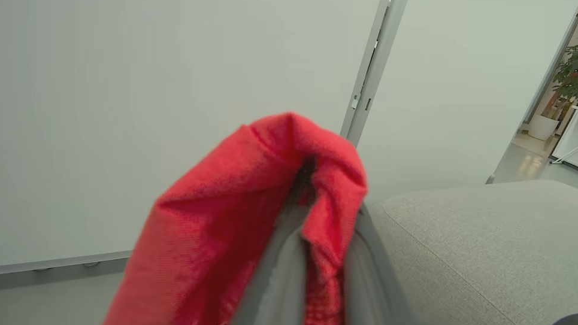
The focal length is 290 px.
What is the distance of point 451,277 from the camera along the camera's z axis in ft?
1.494

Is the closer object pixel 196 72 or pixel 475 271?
pixel 475 271

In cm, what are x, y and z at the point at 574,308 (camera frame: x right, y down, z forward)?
(42.8, 21.9, 37.1)

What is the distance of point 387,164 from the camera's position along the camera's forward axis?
985mm

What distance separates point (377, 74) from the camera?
80.5 centimetres

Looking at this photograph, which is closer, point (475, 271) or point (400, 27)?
point (475, 271)

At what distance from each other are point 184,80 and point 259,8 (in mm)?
209

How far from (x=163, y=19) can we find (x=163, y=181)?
33.3cm

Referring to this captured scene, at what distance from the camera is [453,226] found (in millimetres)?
551

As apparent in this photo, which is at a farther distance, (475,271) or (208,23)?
(208,23)

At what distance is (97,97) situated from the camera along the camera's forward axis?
0.563m

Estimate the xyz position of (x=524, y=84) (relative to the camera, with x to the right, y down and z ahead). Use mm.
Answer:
(979, -331, 1116)

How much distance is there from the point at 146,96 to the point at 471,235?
0.692 metres

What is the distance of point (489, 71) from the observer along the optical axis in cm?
99.0

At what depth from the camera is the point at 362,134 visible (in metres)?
0.881

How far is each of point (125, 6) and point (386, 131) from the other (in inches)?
28.65

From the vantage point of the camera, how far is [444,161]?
1114 mm
